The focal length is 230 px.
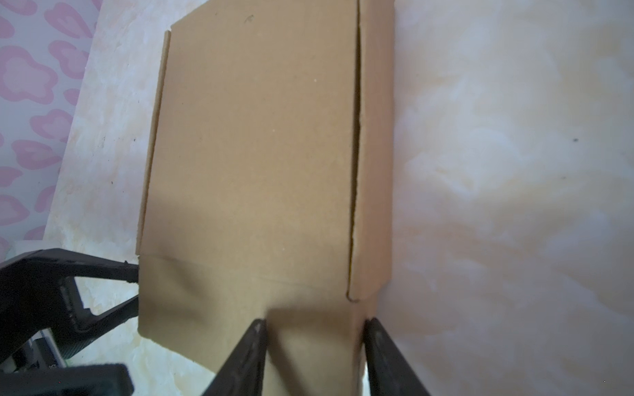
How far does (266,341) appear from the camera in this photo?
9.0 cm

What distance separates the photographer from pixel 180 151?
0.137 m

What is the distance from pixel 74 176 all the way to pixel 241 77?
44.0 centimetres

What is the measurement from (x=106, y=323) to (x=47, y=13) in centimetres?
60.7

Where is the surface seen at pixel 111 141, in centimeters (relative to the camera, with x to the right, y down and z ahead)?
(-28.7, -7.4, 31.8)

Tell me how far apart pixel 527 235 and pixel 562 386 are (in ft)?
0.172

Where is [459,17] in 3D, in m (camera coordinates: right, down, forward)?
(0.074, -0.088, 0.122)

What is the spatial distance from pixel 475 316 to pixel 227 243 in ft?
0.381

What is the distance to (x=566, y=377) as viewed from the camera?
86 millimetres

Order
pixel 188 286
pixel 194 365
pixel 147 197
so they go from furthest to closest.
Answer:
pixel 194 365 → pixel 147 197 → pixel 188 286

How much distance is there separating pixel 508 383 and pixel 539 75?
123 millimetres

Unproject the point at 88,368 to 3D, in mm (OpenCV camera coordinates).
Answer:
(-83, 58, 81)

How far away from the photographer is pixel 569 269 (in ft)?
0.294

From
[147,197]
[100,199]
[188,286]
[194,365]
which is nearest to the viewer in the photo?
[188,286]

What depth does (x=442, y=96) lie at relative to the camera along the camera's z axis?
0.120m

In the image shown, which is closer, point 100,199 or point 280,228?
point 280,228

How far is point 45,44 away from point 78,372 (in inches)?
25.47

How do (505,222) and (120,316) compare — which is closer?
(505,222)

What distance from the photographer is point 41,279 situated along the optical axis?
0.138m

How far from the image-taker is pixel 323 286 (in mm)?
84

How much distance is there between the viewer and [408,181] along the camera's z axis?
0.122m

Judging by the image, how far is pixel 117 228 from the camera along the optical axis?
275mm

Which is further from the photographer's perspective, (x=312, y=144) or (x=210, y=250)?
(x=210, y=250)
